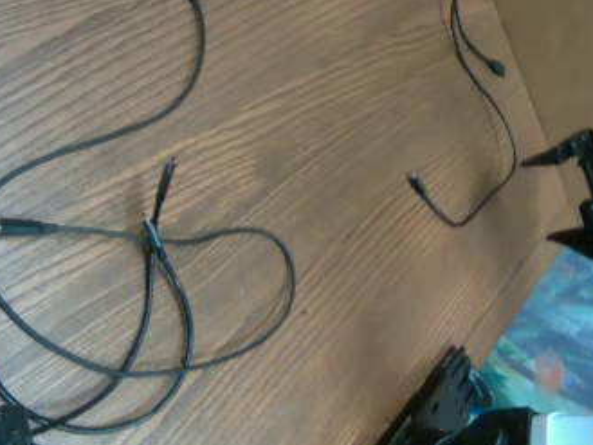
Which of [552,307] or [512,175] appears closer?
[512,175]

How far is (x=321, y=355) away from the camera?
1.911 ft

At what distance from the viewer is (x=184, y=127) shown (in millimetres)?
519

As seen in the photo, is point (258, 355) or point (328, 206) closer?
point (258, 355)

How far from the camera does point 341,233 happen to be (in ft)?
2.038

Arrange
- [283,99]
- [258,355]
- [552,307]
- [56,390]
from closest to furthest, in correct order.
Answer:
[56,390] → [258,355] → [283,99] → [552,307]

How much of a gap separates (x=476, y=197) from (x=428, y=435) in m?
0.344

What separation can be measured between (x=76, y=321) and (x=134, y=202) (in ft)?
0.339

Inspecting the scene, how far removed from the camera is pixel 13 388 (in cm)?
40.8

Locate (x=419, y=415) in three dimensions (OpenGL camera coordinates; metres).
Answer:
(0.134, -0.210, -0.627)

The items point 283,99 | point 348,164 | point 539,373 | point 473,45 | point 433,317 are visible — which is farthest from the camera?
point 539,373

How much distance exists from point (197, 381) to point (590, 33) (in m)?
0.720

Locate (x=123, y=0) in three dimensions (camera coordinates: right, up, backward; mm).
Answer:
(-143, 184, -497)

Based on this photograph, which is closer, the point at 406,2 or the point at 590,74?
the point at 406,2

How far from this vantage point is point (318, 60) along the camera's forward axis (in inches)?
24.86

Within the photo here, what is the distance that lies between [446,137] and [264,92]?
0.955 feet

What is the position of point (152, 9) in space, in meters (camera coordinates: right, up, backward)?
(-0.123, 0.183, -0.513)

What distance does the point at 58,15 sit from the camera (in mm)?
462

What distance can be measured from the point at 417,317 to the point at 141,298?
34.1cm

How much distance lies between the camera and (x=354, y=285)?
623 mm

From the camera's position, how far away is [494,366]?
4.317ft

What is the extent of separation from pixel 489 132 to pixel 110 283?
584 mm

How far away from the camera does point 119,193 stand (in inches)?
18.67
